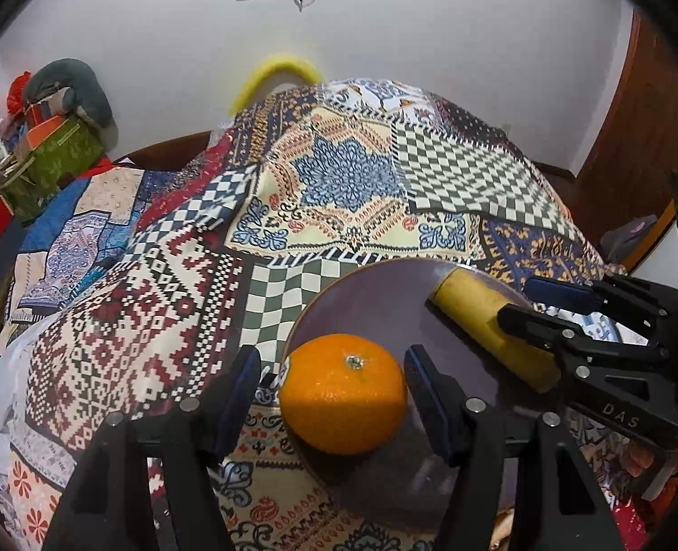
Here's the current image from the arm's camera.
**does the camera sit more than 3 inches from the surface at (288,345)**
Yes.

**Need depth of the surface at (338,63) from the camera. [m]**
Around 0.956 meters.

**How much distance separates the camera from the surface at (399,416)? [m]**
Around 0.114 meters.

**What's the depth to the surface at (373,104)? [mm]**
Around 358 millimeters.

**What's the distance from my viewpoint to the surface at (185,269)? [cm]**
Around 19.1 centimeters.

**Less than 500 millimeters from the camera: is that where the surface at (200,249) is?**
Yes.

